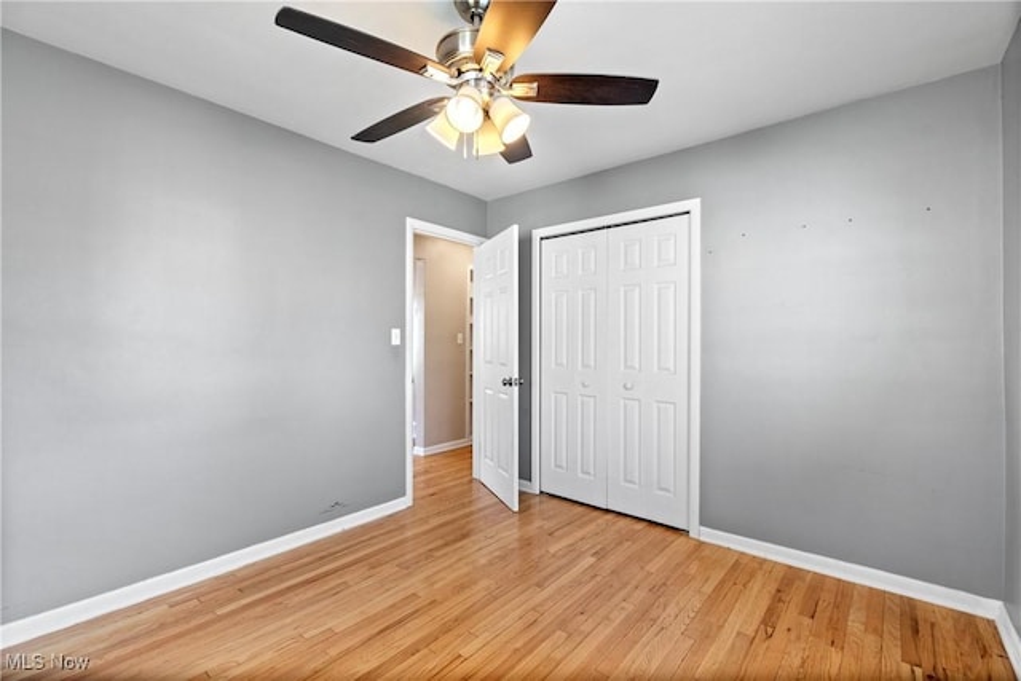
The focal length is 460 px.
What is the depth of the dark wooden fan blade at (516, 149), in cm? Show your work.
Opposite edges: (500, 156), (528, 141)
Real size ~ 14.6 cm
Apparent size = sqrt((528 - 500)**2 + (156 - 141)**2) = 32 px
Depth = focal length * real size / apparent size = 460 * 14.6 / 32 = 209.9 cm
